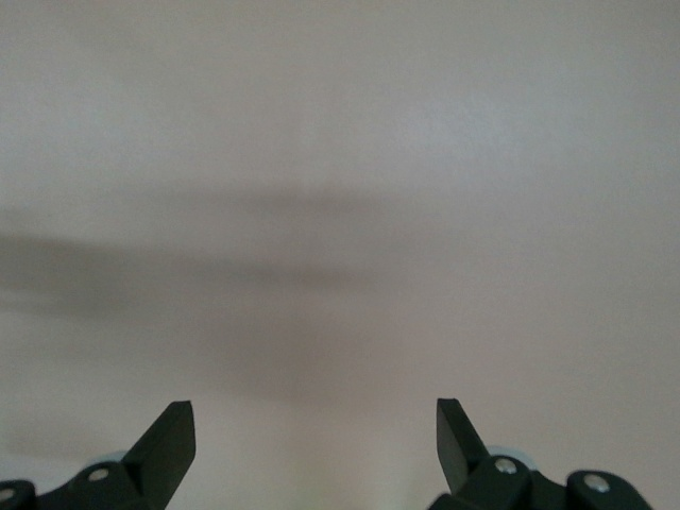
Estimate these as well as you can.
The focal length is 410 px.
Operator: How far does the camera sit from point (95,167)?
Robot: 24.0 inches
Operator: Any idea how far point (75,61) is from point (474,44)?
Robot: 21.5 inches
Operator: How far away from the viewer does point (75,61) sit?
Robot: 22.7 inches
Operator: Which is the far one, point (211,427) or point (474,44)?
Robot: Point (211,427)
